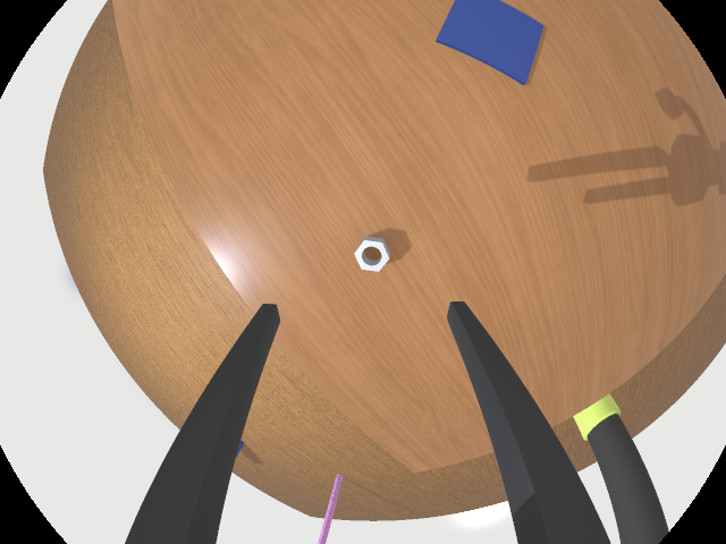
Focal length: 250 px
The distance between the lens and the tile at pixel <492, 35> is 0.123 metres.
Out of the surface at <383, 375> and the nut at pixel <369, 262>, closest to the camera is the nut at pixel <369, 262>.
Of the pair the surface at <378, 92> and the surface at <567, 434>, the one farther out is the surface at <567, 434>.
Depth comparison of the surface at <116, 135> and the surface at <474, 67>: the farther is the surface at <116, 135>.
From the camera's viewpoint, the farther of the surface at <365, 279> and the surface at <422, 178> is the surface at <365, 279>.
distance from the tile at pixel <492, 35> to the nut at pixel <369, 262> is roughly 0.238 metres
